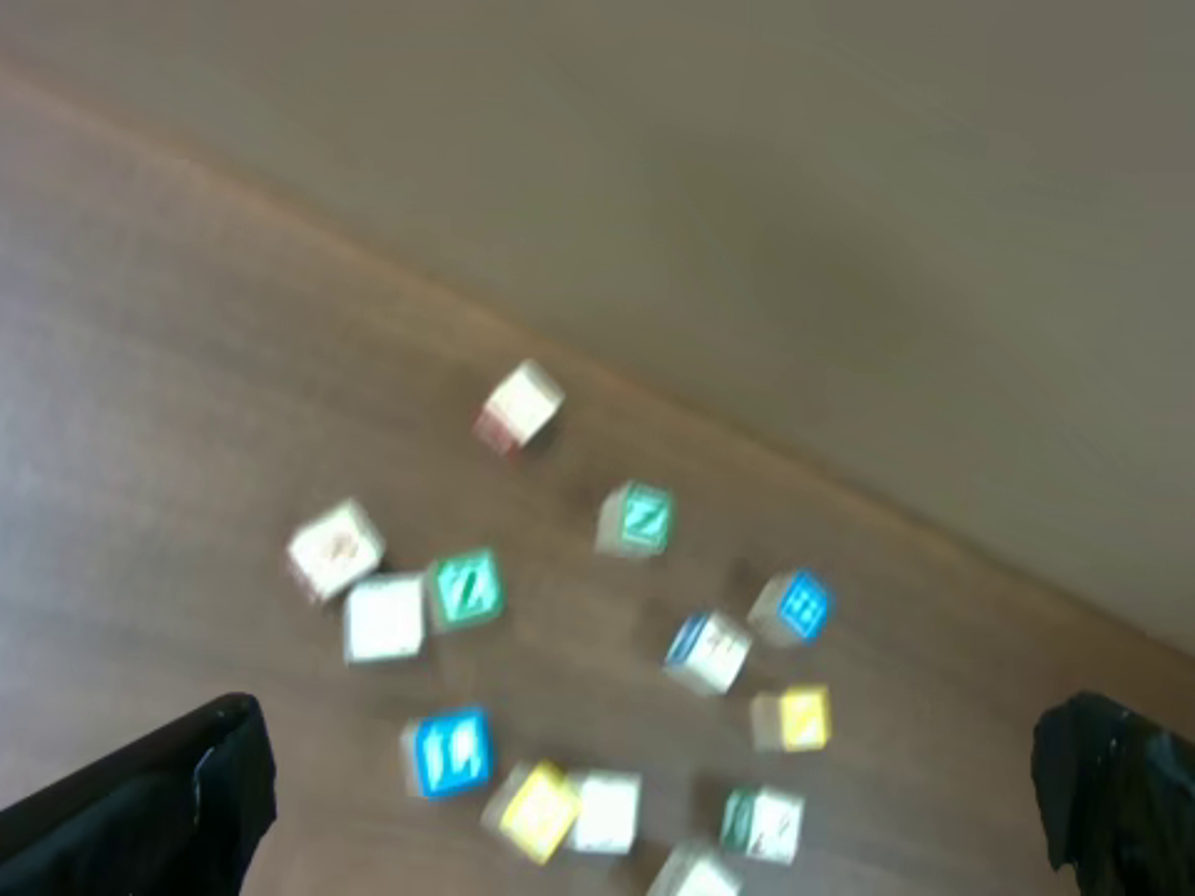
(1) Is the numeral cube at pixel (449, 757) narrow enough to fit between fingers that open to 60mm? Yes or no?
Solution: yes
(2) Which horizontal direction in the frame leads the numeral cube at pixel (449, 757) to the blue-edged cube at pixel (792, 611)?
Solution: right
(3) As the image shows it, is the blue-edged cube at pixel (792, 611) left or right of the cream cube at pixel (337, 546)?
Solution: right
(4) Is the blue-edged cube at pixel (792, 611) too broad to fit between fingers with a 70mm opening? Yes or no?
Solution: no
(5) is the numeral cube at pixel (449, 757) down or up from the cream cube at pixel (337, 546) in the photo? one word answer
Solution: down
(6) which way does the blue-edged cube at pixel (792, 611) move in the image to get to the numeral cube at pixel (449, 757), up or down?
Solution: down
